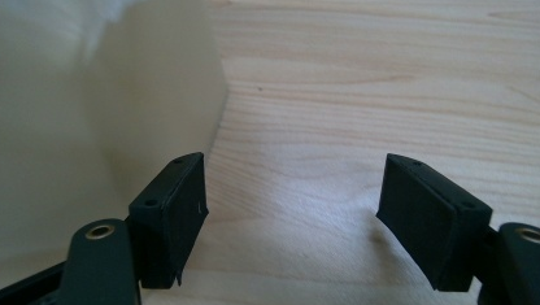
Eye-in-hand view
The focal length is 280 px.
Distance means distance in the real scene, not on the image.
How far would I have to move to get from the spot at pixel (x=510, y=197) to the spot at pixel (x=370, y=33) in a straight line? A rough figure will do. Reply in plain English. -> Straight line: 5 inches.
Is the spot at pixel (x=414, y=170) less than 1 inch from the camera? -> No
I want to know how far the spot at pixel (x=441, y=46) is from the camera. A rough figure will do. Reply in plain English. -> It's roughly 6 inches from the lens.
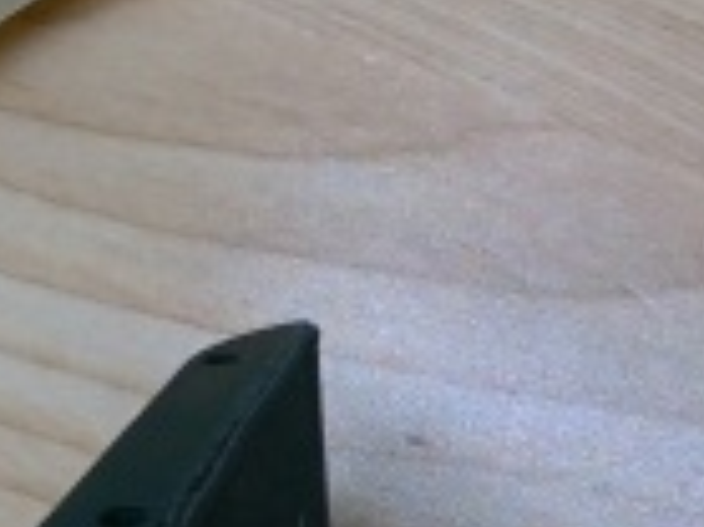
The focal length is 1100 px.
Is the spot at pixel (x=630, y=32) less than 10 inches from the camera? -> Yes
I want to know how far the spot at pixel (x=377, y=286) is from the camera. A rough figure will do. Reply in plain English. -> It's roughly 5 inches from the lens.
